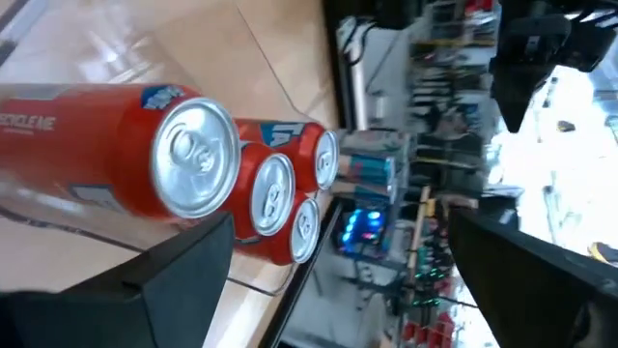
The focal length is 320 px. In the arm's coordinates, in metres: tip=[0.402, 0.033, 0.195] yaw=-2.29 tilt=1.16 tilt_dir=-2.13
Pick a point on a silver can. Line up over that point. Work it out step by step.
Silver can: pixel (196, 144)
Spot straight below the gripper: (175, 201)
Offset right in the picture ≈ 0.015 m
Offset up in the picture ≈ 0.024 m
Picture right, in the arm's axes = (cos(yaw), sin(yaw)) = (cos(-2.29), sin(-2.29)) = (-0.659, -0.752)
Picture up, in the arm's axes = (-sin(yaw), cos(yaw)) = (0.752, -0.659)
Move = offset right × picture right + offset up × picture up = 0.015 × (-0.659, -0.752) + 0.024 × (0.752, -0.659) = (0.008, -0.027) m
Goal = tip + move = (0.402, 0.033) + (0.008, -0.027) = (0.410, 0.006) m
Distance to move = √(0.008² + (-0.027)²) = 0.028 m
Lined up to begin with (within 0.02 m)? 0.028 ≥ 0.02, so no
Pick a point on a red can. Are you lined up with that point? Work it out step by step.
Red can: pixel (277, 246)
Spot straight below the gripper: (175, 201)
Offset right in the picture ≈ 0.106 m
Offset up in the picture ≈ -0.068 m
Picture right, in the arm's axes = (cos(yaw), sin(yaw)) = (cos(-2.29), sin(-2.29)) = (-0.659, -0.752)
Picture up, in the arm's axes = (-sin(yaw), cos(yaw)) = (0.752, -0.659)
Move = offset right × picture right + offset up × picture up = 0.106 × (-0.659, -0.752) + (-0.068) × (0.752, -0.659) = (-0.121, -0.035) m
Goal = tip + move = (0.402, 0.033) + (-0.121, -0.035) = (0.281, -0.002) m
Distance to move = √((-0.121)² + (-0.035)²) = 0.126 m
Lined up (within 0.02 m)? 0.126 ≥ 0.02, so no
